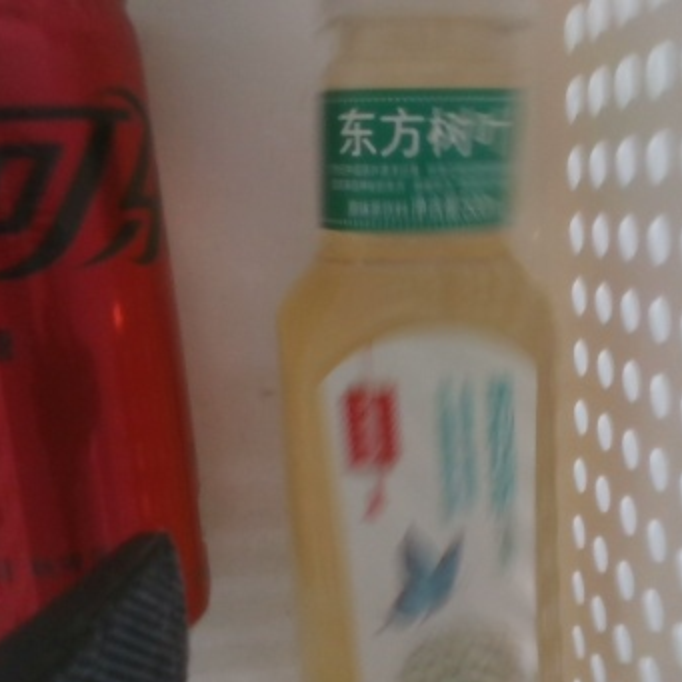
Query: What's the offset between my fingertips and the pale-yellow bottle, per axis of my own frame in inches? Tell me briefly.
Result: It needs 0.3 in to the left, 0.1 in up and 2.3 in forward.
Query: Does the extended centerline of the gripper come within 1 in of the red can? Answer yes or no.
Result: No
Query: How far past the fingertips, in the pointing direction, is the red can in inches? Tell me briefly.
Result: Roughly 2.4 in ahead of the tips.
